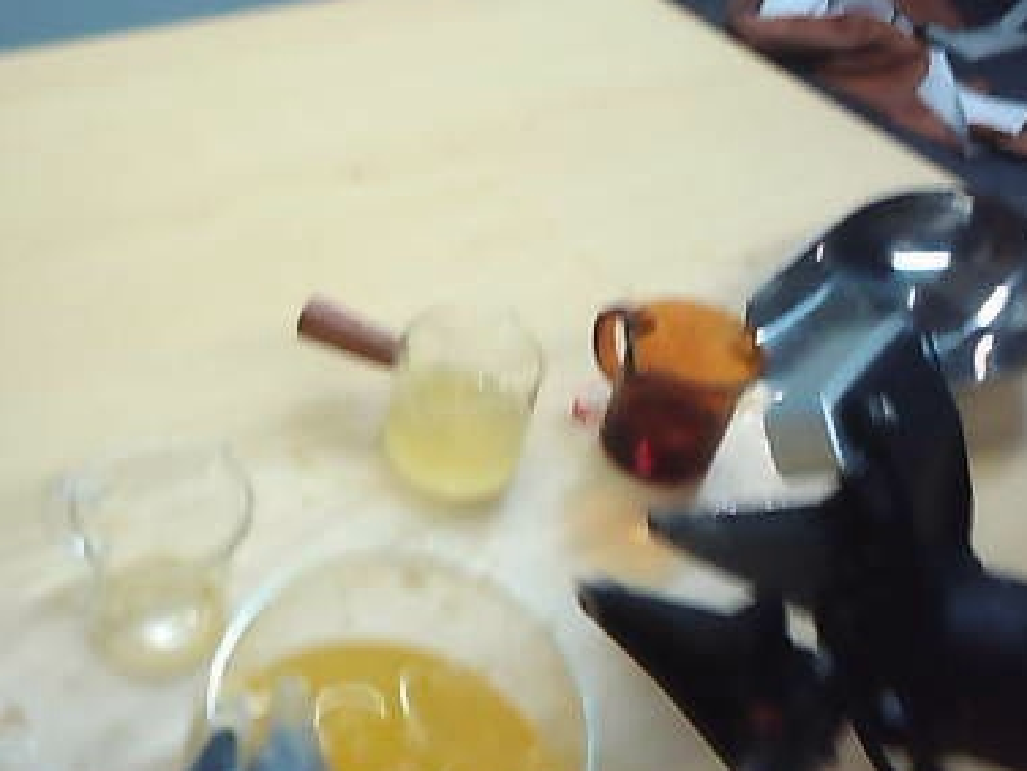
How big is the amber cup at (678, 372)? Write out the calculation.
Real span: about 7.7 cm
Opposite edges: (674, 300), (686, 479)
Apparent span = sqrt((686 - 674)^2 + (479 - 300)^2) = 179 px
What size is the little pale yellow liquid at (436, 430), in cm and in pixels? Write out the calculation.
Real span: about 5.5 cm
Opposite edges: (388, 418), (518, 451)
Apparent span = sqrt((518 - 388)^2 + (451 - 418)^2) = 134 px
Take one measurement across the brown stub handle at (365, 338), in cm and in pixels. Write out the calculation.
Real span: about 4.4 cm
Opposite edges: (303, 313), (399, 352)
Apparent span = sqrt((399 - 303)^2 + (352 - 313)^2) = 104 px
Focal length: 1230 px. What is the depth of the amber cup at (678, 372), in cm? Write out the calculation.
Depth = focal length * real span / apparent span = 1230 * 7.7 / 179 = 52.9 cm
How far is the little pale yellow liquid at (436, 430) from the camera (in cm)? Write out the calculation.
Depth = focal length * real span / apparent span = 1230 * 5.5 / 134 = 50.5 cm
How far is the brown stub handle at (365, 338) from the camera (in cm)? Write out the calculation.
Depth = focal length * real span / apparent span = 1230 * 4.4 / 104 = 52.0 cm
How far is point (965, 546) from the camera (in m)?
0.367
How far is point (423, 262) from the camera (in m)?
0.637
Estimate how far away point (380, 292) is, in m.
0.614
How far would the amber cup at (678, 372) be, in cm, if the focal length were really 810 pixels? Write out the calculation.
Depth = focal length * real span / apparent span = 810 * 7.7 / 179 = 34.8 cm
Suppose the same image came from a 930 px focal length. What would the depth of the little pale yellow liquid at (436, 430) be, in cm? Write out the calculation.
Depth = focal length * real span / apparent span = 930 * 5.5 / 134 = 38.2 cm
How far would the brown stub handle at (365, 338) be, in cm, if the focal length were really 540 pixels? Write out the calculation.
Depth = focal length * real span / apparent span = 540 * 4.4 / 104 = 22.8 cm
